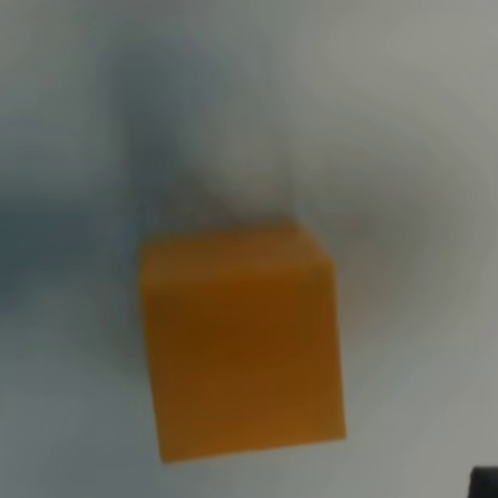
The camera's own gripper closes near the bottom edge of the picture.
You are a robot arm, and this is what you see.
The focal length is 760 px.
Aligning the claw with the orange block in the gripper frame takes 1 cm to the right and 1 cm up.
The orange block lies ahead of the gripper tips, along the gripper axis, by 4 cm.
